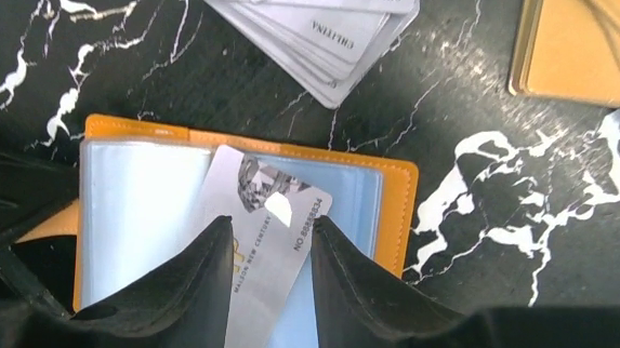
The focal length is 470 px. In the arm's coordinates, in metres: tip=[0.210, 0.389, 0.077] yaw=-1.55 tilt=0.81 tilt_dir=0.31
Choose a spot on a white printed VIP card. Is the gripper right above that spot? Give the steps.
White printed VIP card: at (271, 203)
Spot straight below the gripper: (306, 197)
Gap right in the image ≈ -0.015 m
Gap up in the image ≈ -0.003 m
Image right, in the arm's axes = (cos(yaw), sin(yaw)) = (cos(-1.55), sin(-1.55)) = (0.021, -1.000)
Image up, in the arm's axes = (-sin(yaw), cos(yaw)) = (1.000, 0.021)
Move = gap right × image right + gap up × image up = -0.015 × (0.021, -1.000) + (-0.003) × (1.000, 0.021) = (-0.003, 0.015) m
New position = tip + move = (0.210, 0.389) + (-0.003, 0.015) = (0.207, 0.404) m
Length of the move = √((-0.003)² + 0.015²) = 0.015 m
Lined up (within 0.02 m)? 0.015 < 0.02, so yes
